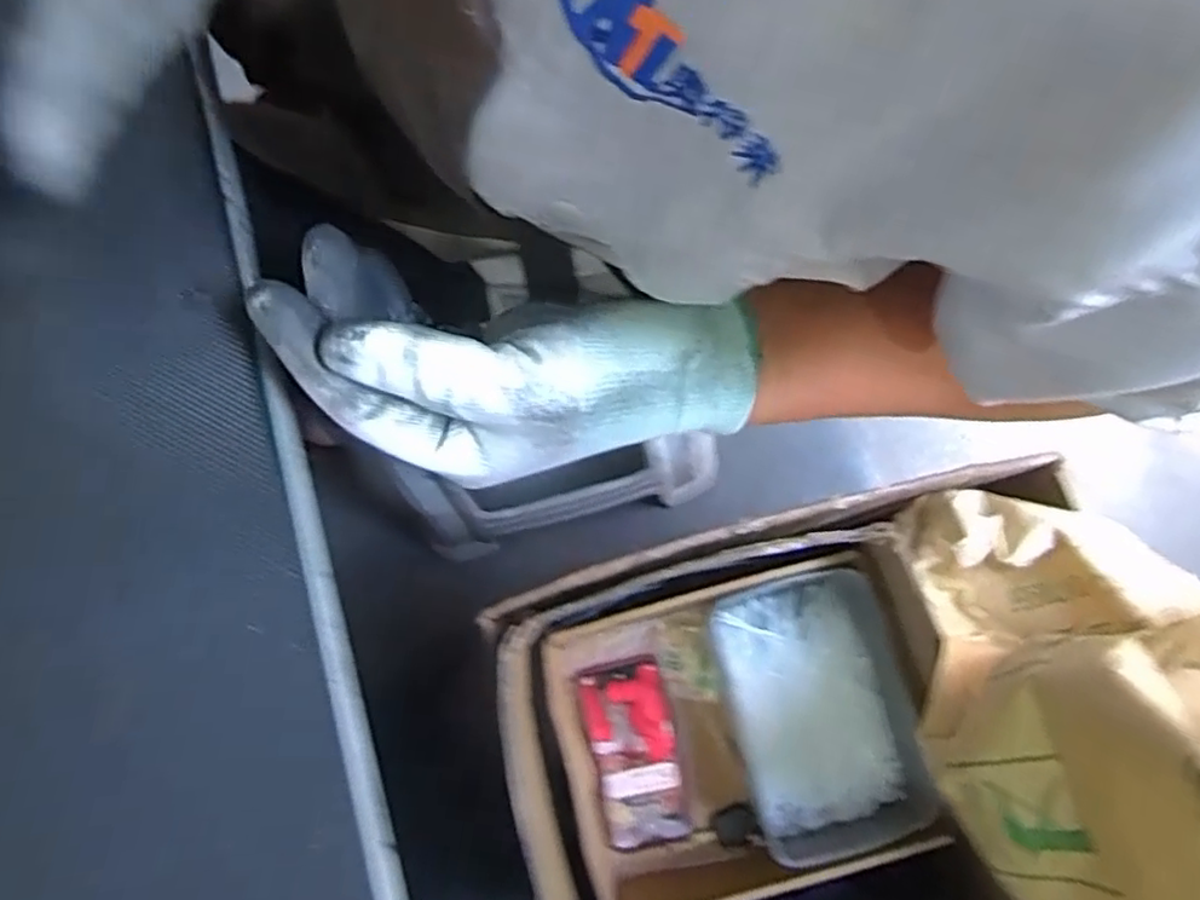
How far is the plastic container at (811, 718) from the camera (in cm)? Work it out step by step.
Edges: (786, 579), (861, 855)
Physical size ≈ 25.6 cm
Apparent size = √((861 - 786)² + (855 - 579)²) = 286 px
Focal length ≈ 770 px
Distance = focal length · physical size / apparent size = 770 · 25.6 / 286 = 68.9 cm
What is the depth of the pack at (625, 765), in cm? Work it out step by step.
Edges: (613, 662), (657, 845)
Physical size ≈ 17.4 cm
Apparent size = √((657 - 613)² + (845 - 662)²) = 188 px
Distance = focal length · physical size / apparent size = 770 · 17.4 / 188 = 71.3 cm
